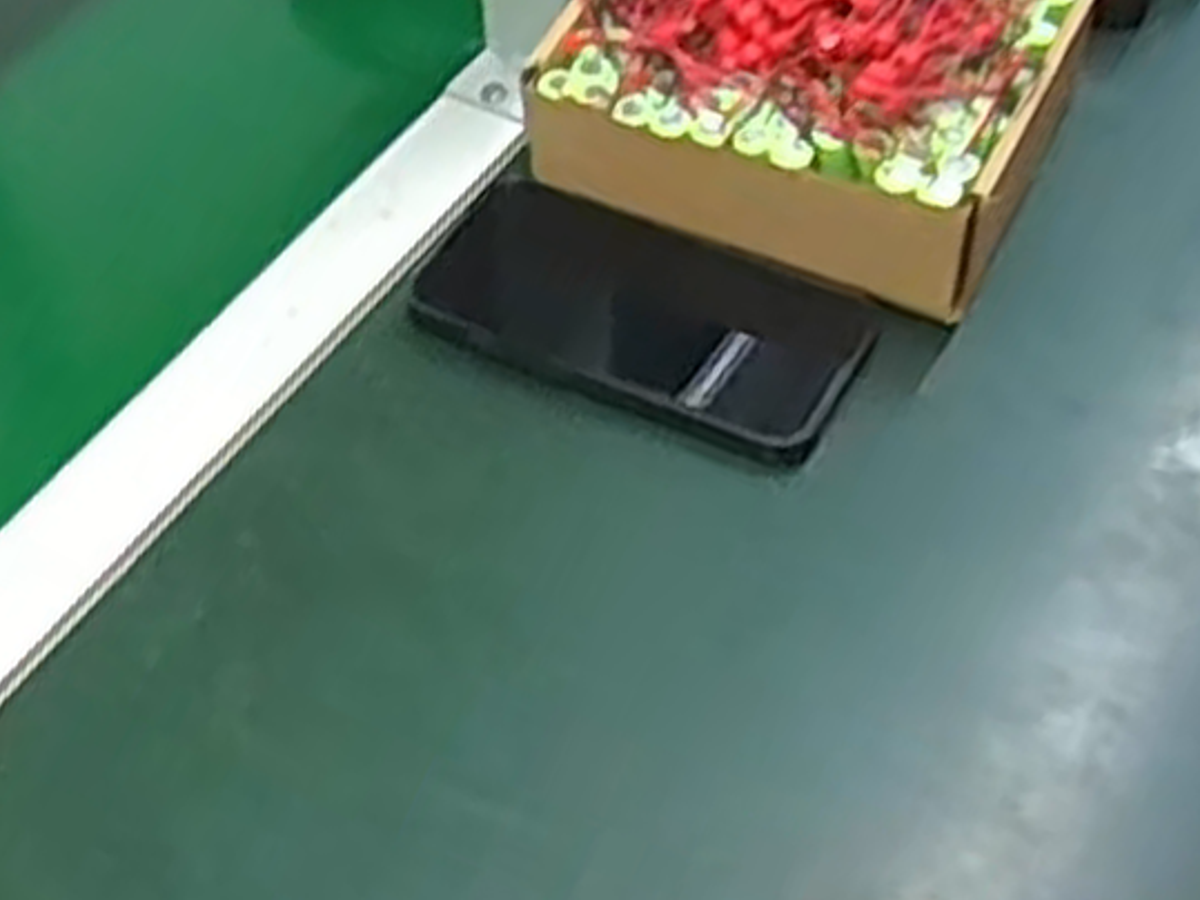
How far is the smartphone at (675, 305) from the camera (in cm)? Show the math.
Opposite edges: (439, 245), (845, 397)
Actual size across the line of sight ≈ 14.6 cm
Apparent size = √((845 − 439)² + (397 − 245)²) = 434 px
Focal length ≈ 1740 px
Distance = focal length × actual size ÷ apparent size = 1740 × 14.6 ÷ 434 = 58.5 cm
